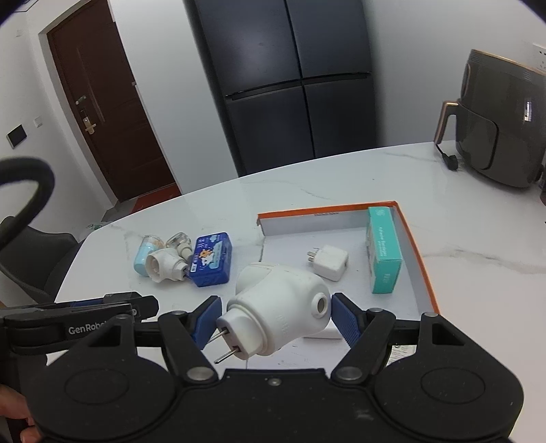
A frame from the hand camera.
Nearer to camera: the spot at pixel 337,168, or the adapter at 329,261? It looks like the adapter at 329,261 is nearer.
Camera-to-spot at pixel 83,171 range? I'd estimate 177.1 cm.
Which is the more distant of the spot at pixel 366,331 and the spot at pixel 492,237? My answer is the spot at pixel 492,237.
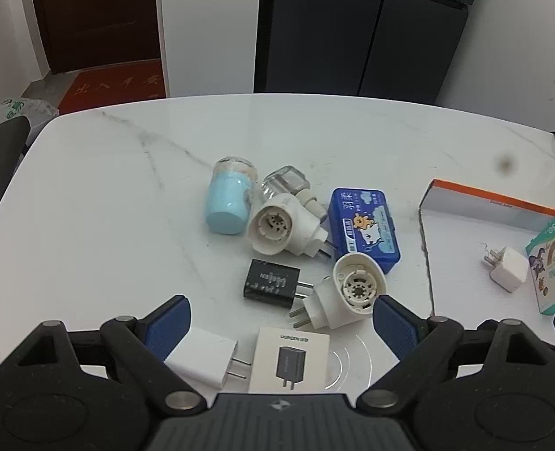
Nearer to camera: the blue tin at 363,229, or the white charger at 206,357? It looks like the white charger is nearer.
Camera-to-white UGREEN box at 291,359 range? I'd estimate 24.1 cm.
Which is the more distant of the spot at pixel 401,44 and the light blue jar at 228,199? My answer is the spot at pixel 401,44.
